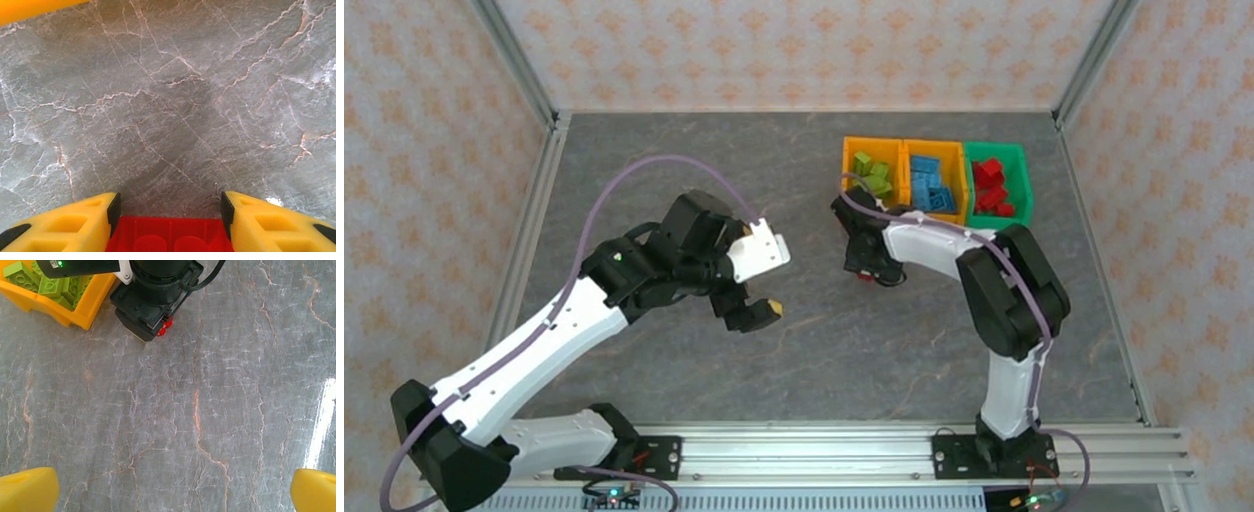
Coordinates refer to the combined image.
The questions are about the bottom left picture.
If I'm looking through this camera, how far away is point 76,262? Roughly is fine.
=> 0.18 m
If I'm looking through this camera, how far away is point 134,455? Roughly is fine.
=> 0.32 m
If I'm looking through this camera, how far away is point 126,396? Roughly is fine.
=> 0.34 m
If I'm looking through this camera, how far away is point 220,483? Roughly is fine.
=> 0.29 m
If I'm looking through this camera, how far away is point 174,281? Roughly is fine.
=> 0.23 m
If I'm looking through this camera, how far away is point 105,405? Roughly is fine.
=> 0.34 m
